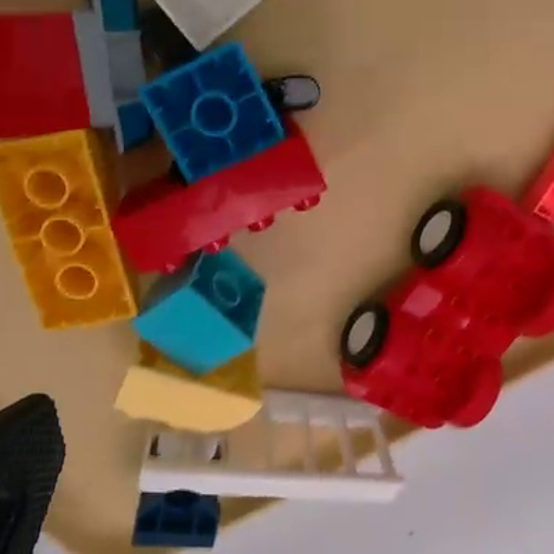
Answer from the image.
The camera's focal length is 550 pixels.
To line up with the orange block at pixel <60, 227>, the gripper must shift left.
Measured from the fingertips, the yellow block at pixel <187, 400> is 0.112 m away.
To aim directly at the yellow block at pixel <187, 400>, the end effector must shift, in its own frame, down.
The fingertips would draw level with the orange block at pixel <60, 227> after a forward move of 0.092 m.
